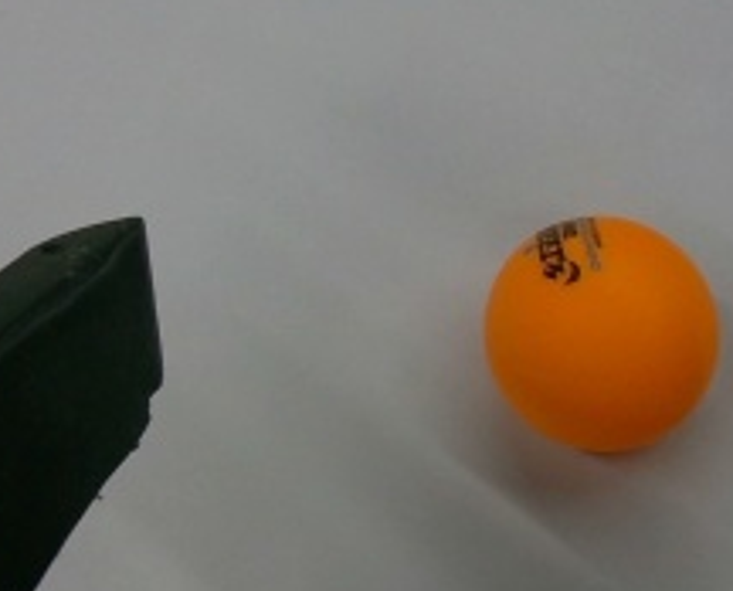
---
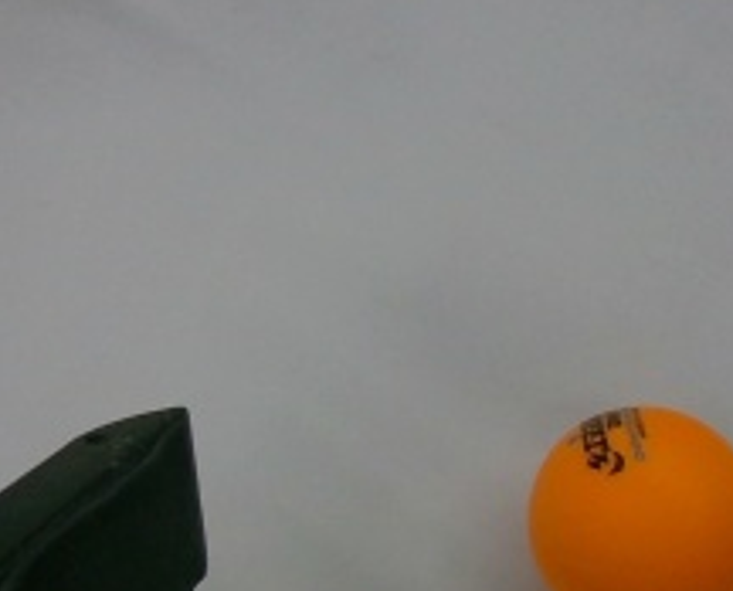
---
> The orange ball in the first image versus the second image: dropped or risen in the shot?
Risen
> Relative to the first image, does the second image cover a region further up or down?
Up
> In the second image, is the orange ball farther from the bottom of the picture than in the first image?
No
